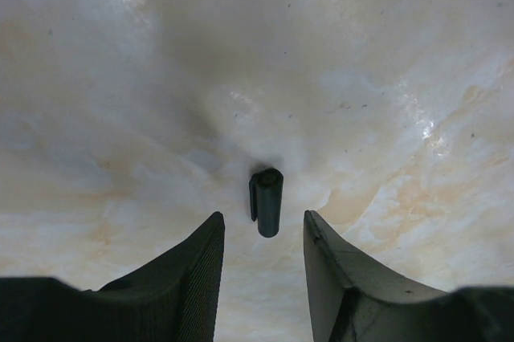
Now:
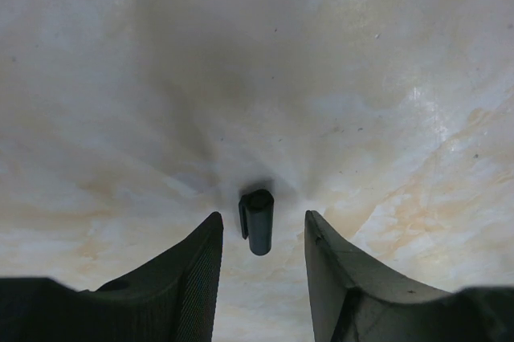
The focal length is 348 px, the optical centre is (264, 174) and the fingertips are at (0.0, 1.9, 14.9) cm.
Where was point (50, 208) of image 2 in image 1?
[69, 187]
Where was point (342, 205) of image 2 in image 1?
[347, 187]
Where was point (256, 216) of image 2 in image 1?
[267, 192]
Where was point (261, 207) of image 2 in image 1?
[271, 184]
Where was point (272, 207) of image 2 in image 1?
[281, 186]
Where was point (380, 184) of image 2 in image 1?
[383, 164]
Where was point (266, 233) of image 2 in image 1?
[275, 213]
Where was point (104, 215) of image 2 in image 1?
[119, 195]
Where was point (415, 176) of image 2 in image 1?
[416, 156]
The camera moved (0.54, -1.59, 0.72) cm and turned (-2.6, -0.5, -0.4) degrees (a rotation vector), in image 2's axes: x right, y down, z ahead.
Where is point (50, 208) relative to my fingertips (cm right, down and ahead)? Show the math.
In image 1: (69, 187)
Lens distortion: small
Without the rotation = (69, 187) rotated by (2.6, 0.5, 0.4) degrees = (73, 170)
Parallax in y = 170 - 208 = -38 px
Pixels from centre = 170 - 174 = -4 px
Depth = (focal length * move down - pixels from centre * move ahead) / parallax = (348 * (-1.59) - (-4) * 0.72) / (-38) = (-553.32 - (-2.88)) / (-38) = -550.44 / (-38) = 14.5 cm
Right of the camera = (x - centre x) * depth / focal length = (50 - 264) * 14.5 / 348 = -8.9 cm
Down from the camera = (y - centre y) * depth / focal length = (208 - 174) * 14.5 / 348 = 1.4 cm
From the fingertips = (right, down, depth) - fingertips = (-8.9, 1.4, 14.5) - (0.0, 1.9, 14.9) = (-8.9, -0.5, -0.4) cm
Would the fingertips close on that exact spot? no
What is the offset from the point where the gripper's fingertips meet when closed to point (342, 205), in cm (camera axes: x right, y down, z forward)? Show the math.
In image 1: (347, 187)
Lens distortion: small
Without the rotation = (347, 187) rotated by (2.6, 0.5, 0.4) degrees = (350, 172)
Parallax in y = 172 - 205 = -33 px
Pixels from centre = 172 - 174 = -2 px
Depth = (focal length * move down - pixels from centre * move ahead) / parallax = (348 * (-1.59) - (-2) * 0.72) / (-33) = (-553.32 - (-1.44)) / (-33) = -551.88 / (-33) = 16.7 cm
Right of the camera = (x - centre x) * depth / focal length = (342 - 264) * 16.7 / 348 = 3.7 cm
Down from the camera = (y - centre y) * depth / focal length = (205 - 174) * 16.7 / 348 = 1.5 cm
From the fingertips = (right, down, depth) - fingertips = (3.7, 1.5, 16.7) - (0.0, 1.9, 14.9) = (3.7, -0.4, 1.8) cm
Would the fingertips close on that exact spot? maybe
